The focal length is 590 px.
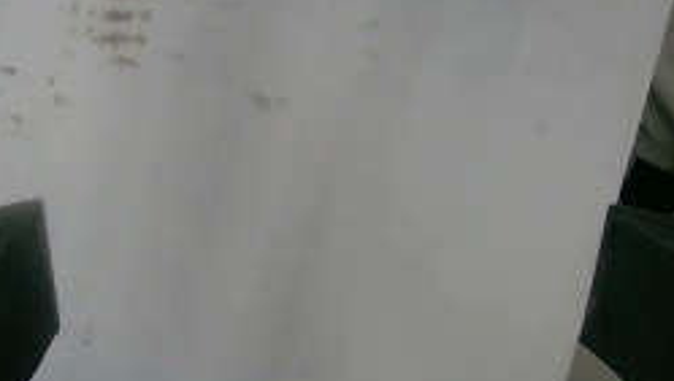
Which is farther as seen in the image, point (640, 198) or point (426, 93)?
point (640, 198)

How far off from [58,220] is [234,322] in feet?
0.326

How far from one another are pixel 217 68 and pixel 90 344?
5.81 inches

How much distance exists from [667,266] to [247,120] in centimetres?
21.1

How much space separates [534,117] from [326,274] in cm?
11.5

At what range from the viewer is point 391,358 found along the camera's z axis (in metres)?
0.274

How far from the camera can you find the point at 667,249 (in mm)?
81

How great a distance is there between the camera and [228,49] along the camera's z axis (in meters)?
0.269

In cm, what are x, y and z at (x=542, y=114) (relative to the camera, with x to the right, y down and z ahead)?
(8.8, -3.3, 27.1)

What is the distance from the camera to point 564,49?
0.887ft

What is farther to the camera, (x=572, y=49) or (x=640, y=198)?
(x=640, y=198)

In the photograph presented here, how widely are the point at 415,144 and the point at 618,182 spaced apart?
88mm

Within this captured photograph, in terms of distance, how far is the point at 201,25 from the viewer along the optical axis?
26.9 cm

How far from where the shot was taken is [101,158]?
0.271 m

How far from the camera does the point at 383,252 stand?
273 mm

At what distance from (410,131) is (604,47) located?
89mm

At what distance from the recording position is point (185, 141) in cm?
27.0

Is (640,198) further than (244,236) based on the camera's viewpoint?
Yes

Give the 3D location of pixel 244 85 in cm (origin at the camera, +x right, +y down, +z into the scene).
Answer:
(-4.3, -4.9, 27.0)

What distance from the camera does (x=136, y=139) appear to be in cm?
27.0

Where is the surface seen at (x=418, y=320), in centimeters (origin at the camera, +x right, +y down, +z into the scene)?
(3.6, 5.9, 27.4)
